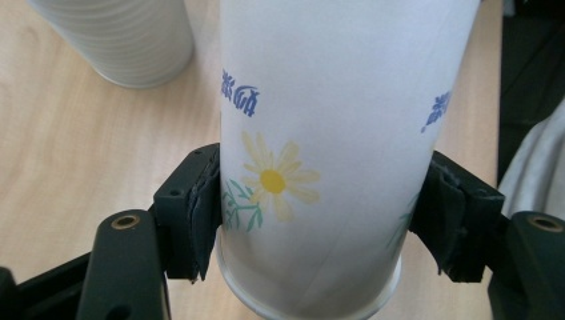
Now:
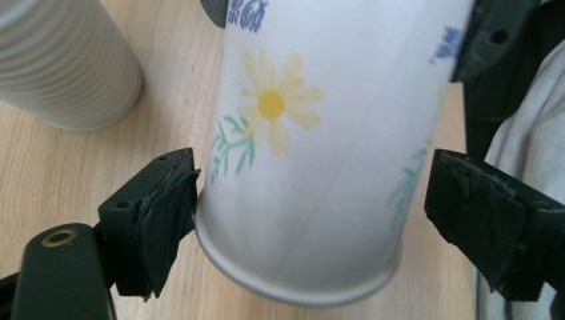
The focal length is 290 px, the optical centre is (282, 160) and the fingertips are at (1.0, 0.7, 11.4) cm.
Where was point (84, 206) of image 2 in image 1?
[130, 157]
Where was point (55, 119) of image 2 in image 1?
[109, 74]
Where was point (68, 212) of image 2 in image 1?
[115, 162]
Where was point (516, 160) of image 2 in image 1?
[547, 161]
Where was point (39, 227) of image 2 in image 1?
[88, 174]
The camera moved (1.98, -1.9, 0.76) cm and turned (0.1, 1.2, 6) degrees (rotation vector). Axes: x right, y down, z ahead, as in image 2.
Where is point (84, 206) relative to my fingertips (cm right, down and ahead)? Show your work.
In image 1: (130, 157)
Lens distortion: small
Without the rotation = (130, 157) rotated by (-0.1, -1.2, -6) degrees = (123, 174)
Disparity in x = 123 - 84 = 39 px
Pixels from centre = 123 - 282 = -159 px
Depth = (focal length · move right - pixels from centre · move ahead) / disparity = (290 · 1.98 - (-159) · 0.76) / 39 = (574.2 - (-120.84)) / 39 = 695.04 / 39 = 17.8 cm
Right of the camera = (x - centre x) · depth / focal length = (84 - 282) · 17.8 / 290 = -12.2 cm
Down from the camera = (y - centre y) · depth / focal length = (206 - 160) · 17.8 / 290 = 2.8 cm
Offset = (right, down, depth) - fingertips = (-12.2, 2.8, 17.8) - (1.0, 0.7, 11.4) = (-13.2, 2.1, 6.4) cm
If I closed now, would that point be between the fingertips? no
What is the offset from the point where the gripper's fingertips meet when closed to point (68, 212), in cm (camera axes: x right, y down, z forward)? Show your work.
In image 1: (115, 162)
Lens distortion: small
Without the rotation = (115, 162) rotated by (-0.1, -1.2, -6) degrees = (108, 181)
Disparity in x = 108 - 68 = 40 px
Pixels from centre = 108 - 282 = -174 px
Depth = (focal length · move right - pixels from centre · move ahead) / disparity = (290 · 1.98 - (-174) · 0.76) / 40 = (574.2 - (-132.24)) / 40 = 706.44 / 40 = 17.7 cm
Right of the camera = (x - centre x) · depth / focal length = (68 - 282) · 17.7 / 290 = -13.1 cm
Down from the camera = (y - centre y) · depth / focal length = (212 - 160) · 17.7 / 290 = 3.2 cm
Offset = (right, down, depth) - fingertips = (-13.1, 3.2, 17.7) - (1.0, 0.7, 11.4) = (-14.1, 2.5, 6.3) cm
If I closed now, would that point be between the fingertips? no
